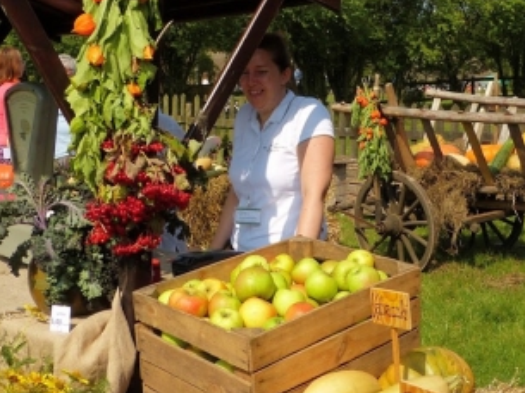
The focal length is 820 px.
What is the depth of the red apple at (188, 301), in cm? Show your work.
Edge pixels: (169, 298), (207, 309)
True span ≈ 12.3 cm
Span in the image = sqrt((207 - 169)^2 + (309 - 298)^2) = 40 px
Depth = focal length * true span / span in the image = 820 * 12.3 / 40 = 252.2 cm
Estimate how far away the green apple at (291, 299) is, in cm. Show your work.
Edge pixels: (277, 313), (304, 294)
True span ≈ 10.1 cm
Span in the image = sqrt((304 - 277)^2 + (313 - 294)^2) = 33 px
Depth = focal length * true span / span in the image = 820 * 10.1 / 33 = 251.0 cm
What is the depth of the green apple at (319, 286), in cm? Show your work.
Edge pixels: (307, 276), (334, 296)
True span ≈ 10.3 cm
Span in the image = sqrt((334 - 307)^2 + (296 - 276)^2) = 34 px
Depth = focal length * true span / span in the image = 820 * 10.3 / 34 = 248.4 cm
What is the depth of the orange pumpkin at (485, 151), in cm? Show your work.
Edge pixels: (465, 151), (500, 149)
True span ≈ 31.8 cm
Span in the image = sqrt((500 - 465)^2 + (151 - 149)^2) = 35 px
Depth = focal length * true span / span in the image = 820 * 31.8 / 35 = 745.0 cm
